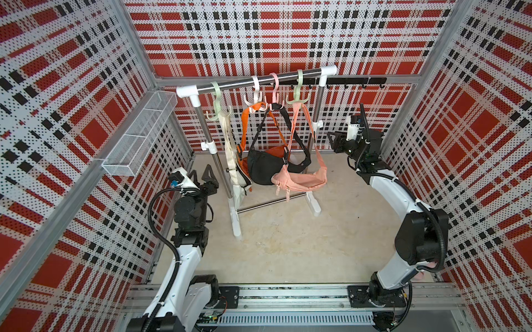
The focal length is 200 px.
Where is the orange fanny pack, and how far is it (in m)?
(243, 160), 0.834 m
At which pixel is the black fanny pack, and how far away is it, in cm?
(262, 167), 83.4 cm
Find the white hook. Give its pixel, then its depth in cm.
(257, 96), 64.6 cm
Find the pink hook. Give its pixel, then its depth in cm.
(275, 99), 65.0 cm
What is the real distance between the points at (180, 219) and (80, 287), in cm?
37.2
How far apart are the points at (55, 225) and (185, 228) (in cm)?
29.2
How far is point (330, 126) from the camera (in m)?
1.166
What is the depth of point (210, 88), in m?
0.561
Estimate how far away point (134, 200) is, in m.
0.804
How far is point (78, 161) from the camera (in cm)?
57.8
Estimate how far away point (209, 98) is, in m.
1.003
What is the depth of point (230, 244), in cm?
88.4
